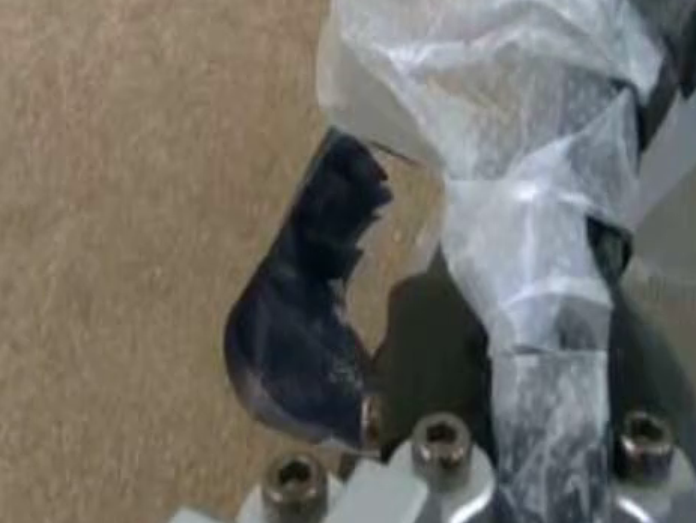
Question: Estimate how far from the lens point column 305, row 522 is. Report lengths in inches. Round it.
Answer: 4 in, roughly.

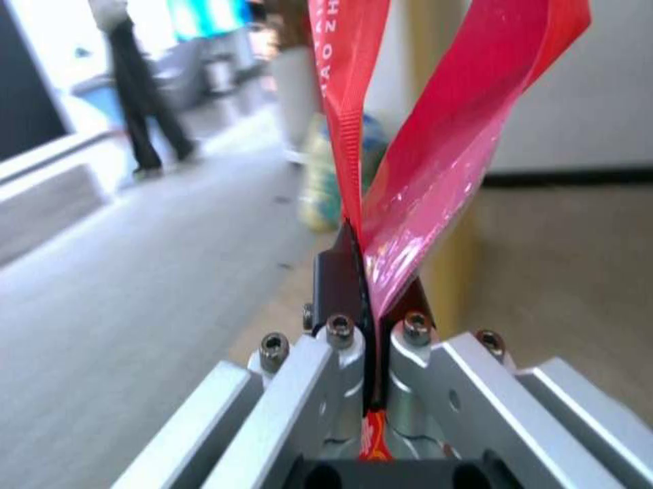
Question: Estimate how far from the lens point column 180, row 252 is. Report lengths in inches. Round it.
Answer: 59 in, roughly.

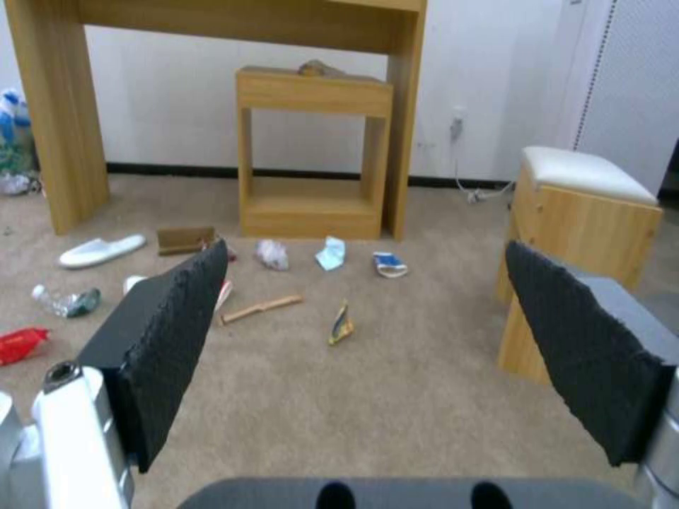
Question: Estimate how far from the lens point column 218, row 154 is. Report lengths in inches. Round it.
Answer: 75 in, roughly.

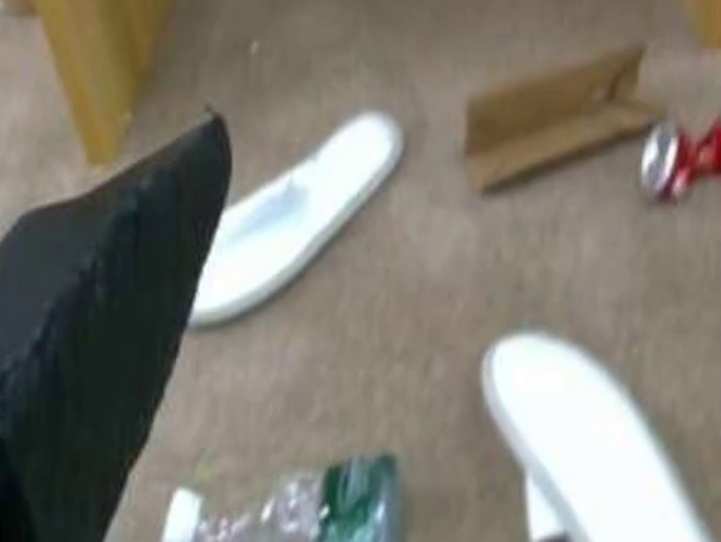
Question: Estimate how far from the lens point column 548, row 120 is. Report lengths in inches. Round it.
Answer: 30 in, roughly.

